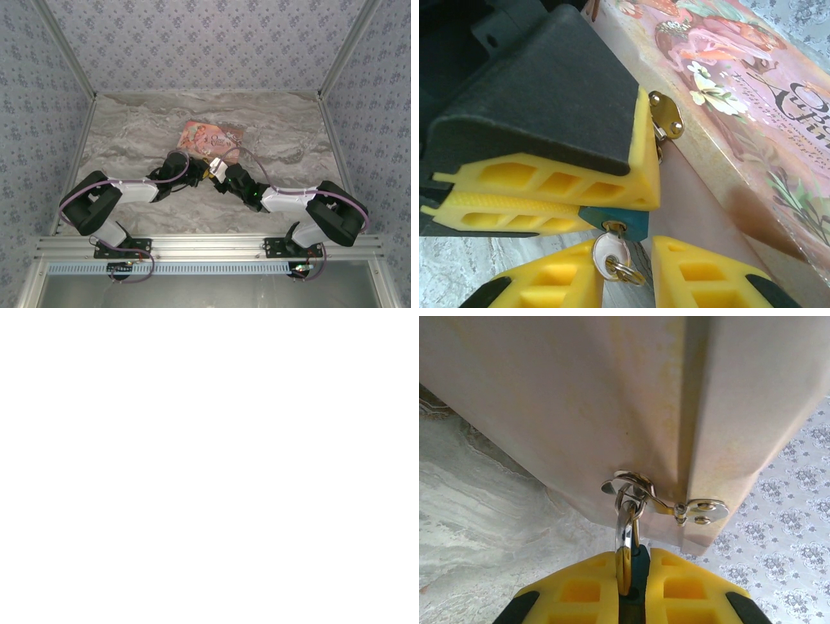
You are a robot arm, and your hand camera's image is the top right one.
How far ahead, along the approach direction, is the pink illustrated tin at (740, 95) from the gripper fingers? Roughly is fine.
5 cm along the approach axis.
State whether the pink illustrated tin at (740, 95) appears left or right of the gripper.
For the pink illustrated tin at (740, 95), it's right.
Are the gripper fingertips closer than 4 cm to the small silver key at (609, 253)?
yes
